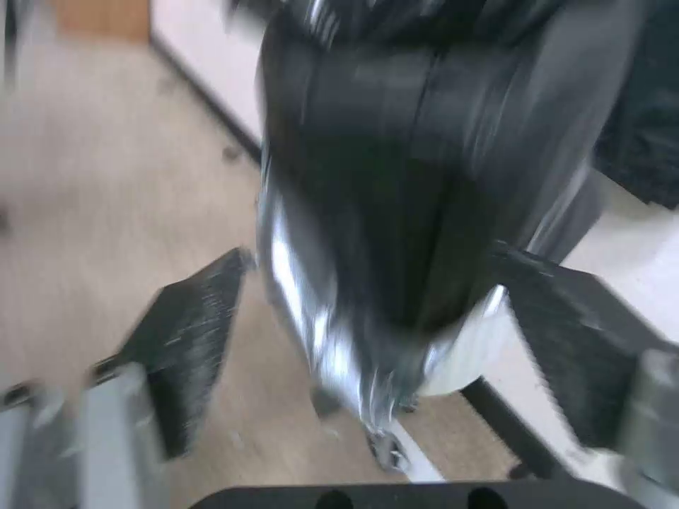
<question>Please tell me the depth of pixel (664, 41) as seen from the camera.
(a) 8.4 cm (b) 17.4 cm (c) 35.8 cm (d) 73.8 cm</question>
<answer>(c)</answer>
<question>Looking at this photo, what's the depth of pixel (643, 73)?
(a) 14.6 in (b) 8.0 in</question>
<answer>(a)</answer>
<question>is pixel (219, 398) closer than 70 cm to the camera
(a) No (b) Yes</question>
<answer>(b)</answer>
